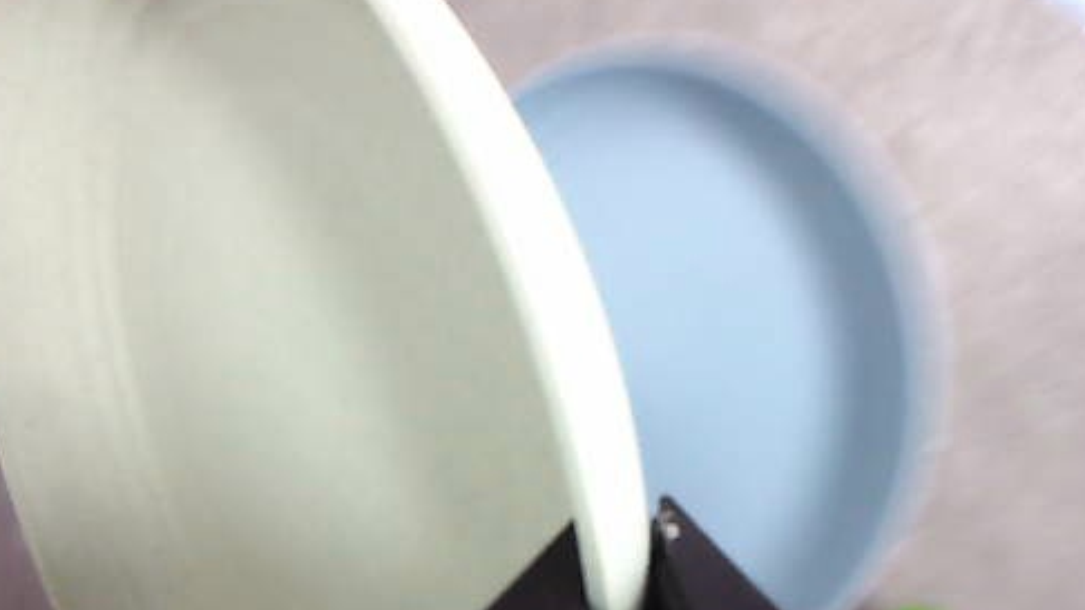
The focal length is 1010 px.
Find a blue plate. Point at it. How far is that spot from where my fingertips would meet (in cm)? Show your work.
Where the fingertips would meet: at (630, 532), depth ≈ 13.3 cm
Blue plate: at (773, 396), depth ≈ 31.8 cm
Forward = object depth - fingertip depth = 31.8 - 13.3 = 18.5 cm
Right of the fingertips ≈ 4.5 cm
Down from the fingertips ≈ -0.5 cm
Straight-line distance = √(forward² + right² + down²) = √(18.5² + 4.5² + (-0.5)²) = 19.0 cm
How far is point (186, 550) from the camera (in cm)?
21.7
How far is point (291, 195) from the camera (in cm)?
17.2
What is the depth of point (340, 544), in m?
0.183
